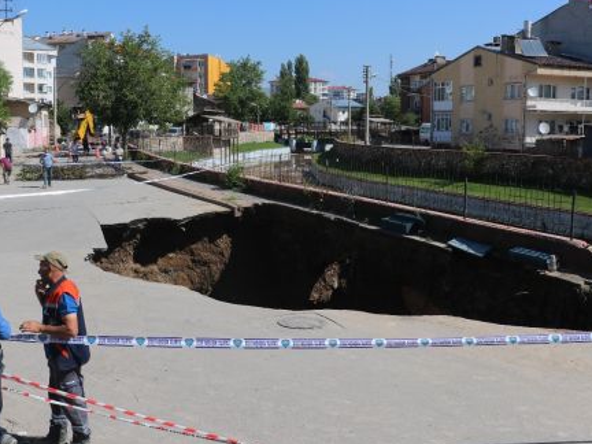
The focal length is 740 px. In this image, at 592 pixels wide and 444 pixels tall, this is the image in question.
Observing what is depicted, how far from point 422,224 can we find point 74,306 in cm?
1311

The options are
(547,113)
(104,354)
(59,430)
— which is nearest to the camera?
(59,430)

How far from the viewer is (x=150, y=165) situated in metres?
35.8

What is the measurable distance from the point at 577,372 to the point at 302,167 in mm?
22719

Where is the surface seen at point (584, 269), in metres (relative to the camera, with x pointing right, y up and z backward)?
(5.24, -0.86, -13.78)

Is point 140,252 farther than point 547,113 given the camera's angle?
No

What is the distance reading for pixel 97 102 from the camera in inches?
1560

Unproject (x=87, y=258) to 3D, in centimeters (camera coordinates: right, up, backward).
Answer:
(-406, -71, -1433)

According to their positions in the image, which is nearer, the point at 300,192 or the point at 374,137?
the point at 300,192

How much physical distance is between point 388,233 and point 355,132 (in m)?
62.5

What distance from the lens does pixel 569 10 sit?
53.6 meters

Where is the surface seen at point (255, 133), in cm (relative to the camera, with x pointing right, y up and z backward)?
(-404, 883, -7410)

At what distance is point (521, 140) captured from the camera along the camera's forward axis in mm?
49705

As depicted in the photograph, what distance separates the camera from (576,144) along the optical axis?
3936 centimetres

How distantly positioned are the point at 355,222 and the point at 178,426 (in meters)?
13.7

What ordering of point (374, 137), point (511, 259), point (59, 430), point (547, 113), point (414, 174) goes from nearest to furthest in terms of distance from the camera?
point (59, 430) < point (511, 259) < point (414, 174) < point (547, 113) < point (374, 137)

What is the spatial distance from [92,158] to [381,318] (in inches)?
1379

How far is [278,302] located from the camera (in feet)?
69.6

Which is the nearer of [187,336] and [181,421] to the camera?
[181,421]

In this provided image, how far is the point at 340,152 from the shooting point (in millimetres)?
44971

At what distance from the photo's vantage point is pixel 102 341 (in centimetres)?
540

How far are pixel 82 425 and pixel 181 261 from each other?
1410cm

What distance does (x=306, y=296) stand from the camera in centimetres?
2038
